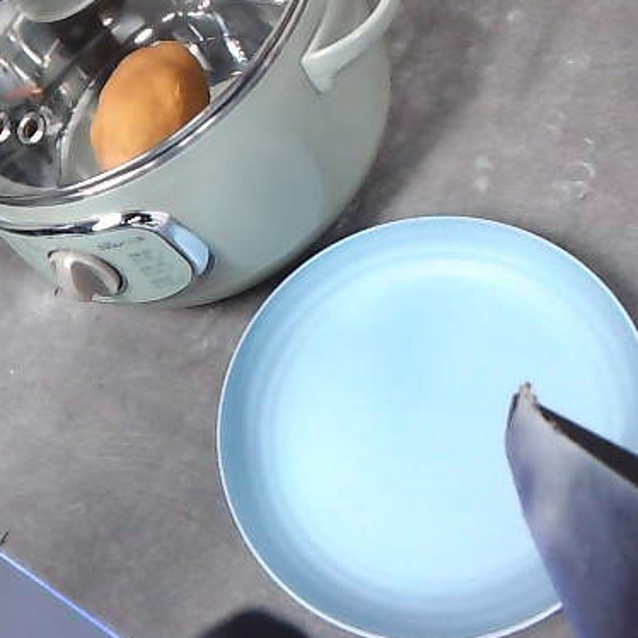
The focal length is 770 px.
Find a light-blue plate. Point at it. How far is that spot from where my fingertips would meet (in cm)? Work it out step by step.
Where the fingertips would meet: at (241, 414), depth ≈ 13.4 cm
Light-blue plate: at (377, 369), depth ≈ 39.0 cm
Ahead = object depth - fingertip depth = 39.0 - 13.4 = 25.6 cm
Right of the fingertips ≈ 6.9 cm
Down from the fingertips ≈ 2.7 cm
Straight-line distance = sqrt(ahead^2 + right^2 + down^2) = sqrt(25.6^2 + 6.9^2 + 2.7^2) = 26.7 cm
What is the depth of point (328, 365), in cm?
40.2
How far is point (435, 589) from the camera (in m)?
0.331
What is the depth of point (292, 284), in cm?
41.2
